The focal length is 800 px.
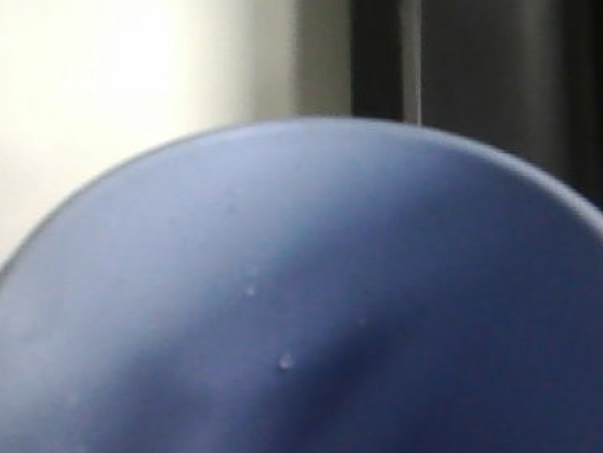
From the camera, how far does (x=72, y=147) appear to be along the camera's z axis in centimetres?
35.6

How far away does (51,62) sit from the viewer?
1.181 ft

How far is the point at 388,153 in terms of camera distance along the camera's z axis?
0.105 m

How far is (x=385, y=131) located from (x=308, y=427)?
0.056 meters

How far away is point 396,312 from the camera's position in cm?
11.9

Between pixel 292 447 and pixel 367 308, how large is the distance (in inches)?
1.25

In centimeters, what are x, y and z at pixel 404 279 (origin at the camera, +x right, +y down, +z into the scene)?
(1.5, 0.8, 11.5)

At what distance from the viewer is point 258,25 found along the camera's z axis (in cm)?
35.2

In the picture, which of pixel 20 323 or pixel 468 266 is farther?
pixel 468 266

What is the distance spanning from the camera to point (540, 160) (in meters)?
0.321

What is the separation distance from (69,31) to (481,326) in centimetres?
29.9

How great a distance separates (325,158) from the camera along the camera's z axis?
0.105 meters

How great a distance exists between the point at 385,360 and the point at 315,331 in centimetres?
1.2

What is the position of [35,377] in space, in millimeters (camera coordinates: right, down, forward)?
(-28, 16, 86)

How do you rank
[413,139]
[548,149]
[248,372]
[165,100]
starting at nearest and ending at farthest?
[413,139]
[248,372]
[548,149]
[165,100]

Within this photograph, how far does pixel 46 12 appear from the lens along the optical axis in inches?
14.26

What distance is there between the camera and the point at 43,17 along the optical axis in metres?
0.362

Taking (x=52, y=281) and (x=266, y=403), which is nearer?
(x=52, y=281)

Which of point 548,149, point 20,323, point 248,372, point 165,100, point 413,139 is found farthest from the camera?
point 165,100

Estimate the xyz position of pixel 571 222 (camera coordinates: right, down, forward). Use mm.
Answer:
(31, 0, 92)

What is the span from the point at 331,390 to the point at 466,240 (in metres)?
0.039

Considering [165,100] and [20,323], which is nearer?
[20,323]

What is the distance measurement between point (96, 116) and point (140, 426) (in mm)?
264
